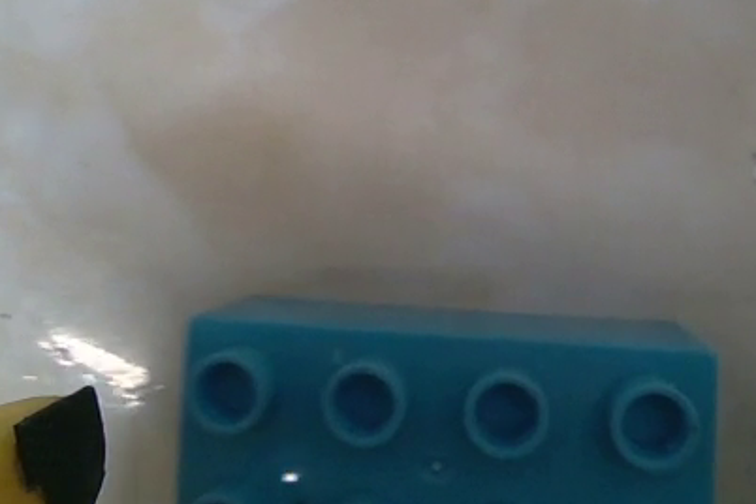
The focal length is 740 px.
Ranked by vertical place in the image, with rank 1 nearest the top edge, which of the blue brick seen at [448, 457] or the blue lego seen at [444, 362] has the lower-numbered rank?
The blue lego.
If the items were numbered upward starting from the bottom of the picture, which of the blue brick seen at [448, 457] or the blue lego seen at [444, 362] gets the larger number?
The blue lego.
